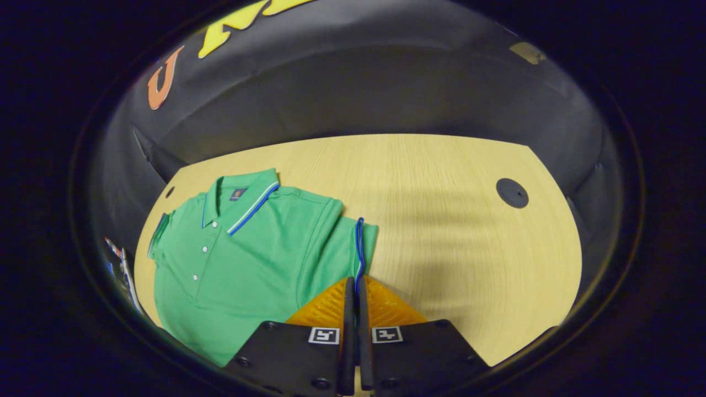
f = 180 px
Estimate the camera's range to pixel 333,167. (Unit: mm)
248mm
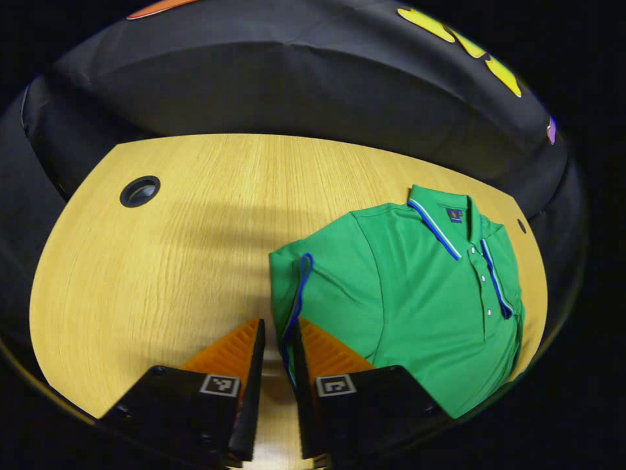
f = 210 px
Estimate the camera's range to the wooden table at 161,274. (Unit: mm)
136mm
